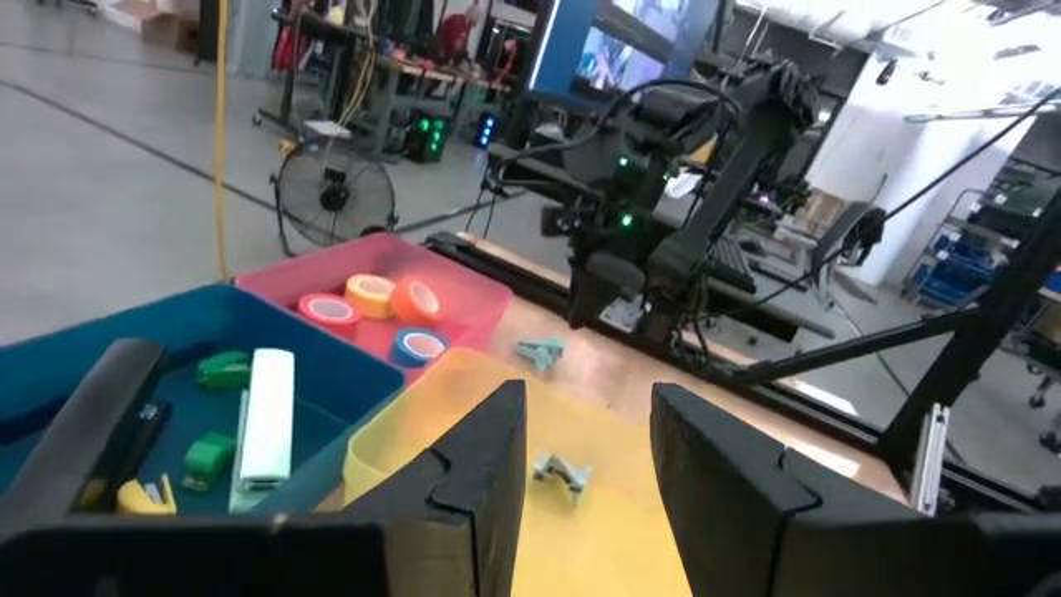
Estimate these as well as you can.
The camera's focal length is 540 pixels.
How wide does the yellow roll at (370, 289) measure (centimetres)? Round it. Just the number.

5

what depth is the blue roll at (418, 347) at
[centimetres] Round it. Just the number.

53

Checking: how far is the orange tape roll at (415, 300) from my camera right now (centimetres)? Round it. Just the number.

59

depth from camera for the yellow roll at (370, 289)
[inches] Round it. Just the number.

24

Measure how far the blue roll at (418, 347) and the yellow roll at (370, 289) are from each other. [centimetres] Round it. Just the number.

12

